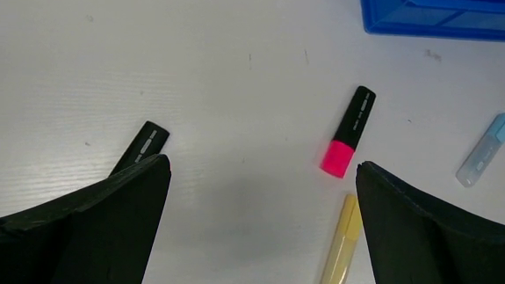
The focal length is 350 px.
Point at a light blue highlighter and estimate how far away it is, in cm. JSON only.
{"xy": [486, 149], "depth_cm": 42.5}
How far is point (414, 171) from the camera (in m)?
0.40
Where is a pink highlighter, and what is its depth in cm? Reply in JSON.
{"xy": [348, 143], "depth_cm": 36.2}
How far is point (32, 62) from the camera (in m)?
0.29
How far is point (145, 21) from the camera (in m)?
0.33
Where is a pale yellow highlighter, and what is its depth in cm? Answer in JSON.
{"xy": [336, 254], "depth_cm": 34.7}
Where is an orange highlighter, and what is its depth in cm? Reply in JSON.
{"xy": [141, 147], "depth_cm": 30.2}
